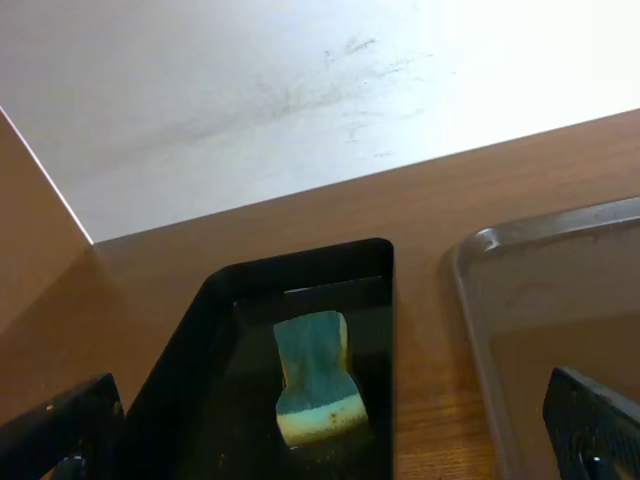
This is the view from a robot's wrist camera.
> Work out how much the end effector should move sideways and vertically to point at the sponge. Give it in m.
Pointing the fingers straight at the sponge calls for a shift of 0.008 meters left and 0.140 meters down.
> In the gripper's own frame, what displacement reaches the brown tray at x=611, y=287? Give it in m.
The fingertips will meet the brown tray at x=611, y=287 after a gripper-frame move of 0.200 meters right, 0.096 meters down and 0.196 meters forward.
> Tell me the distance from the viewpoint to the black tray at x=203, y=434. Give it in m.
The range from the camera to the black tray at x=203, y=434 is 0.314 meters.
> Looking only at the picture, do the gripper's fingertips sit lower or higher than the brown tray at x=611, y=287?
The gripper's fingertips are lower in the picture.
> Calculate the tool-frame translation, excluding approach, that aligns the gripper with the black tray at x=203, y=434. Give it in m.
The sideways and vertical offset from the gripper's axis to the black tray at x=203, y=434 is 0.096 meters left and 0.192 meters down.
